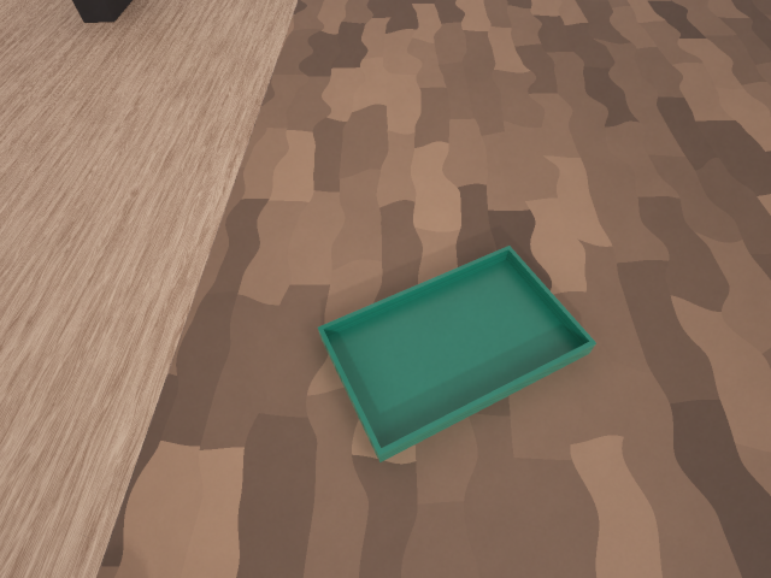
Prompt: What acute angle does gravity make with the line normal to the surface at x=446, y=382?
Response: About 0°

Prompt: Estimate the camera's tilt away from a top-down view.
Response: About 36°

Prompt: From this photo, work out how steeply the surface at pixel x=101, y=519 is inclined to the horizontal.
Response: About 0°

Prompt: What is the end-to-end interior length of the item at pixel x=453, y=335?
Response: About 12.8 cm

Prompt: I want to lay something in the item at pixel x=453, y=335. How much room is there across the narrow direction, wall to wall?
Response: About 7.6 cm

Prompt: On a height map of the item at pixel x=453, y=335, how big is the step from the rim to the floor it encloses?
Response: About 1.0 cm

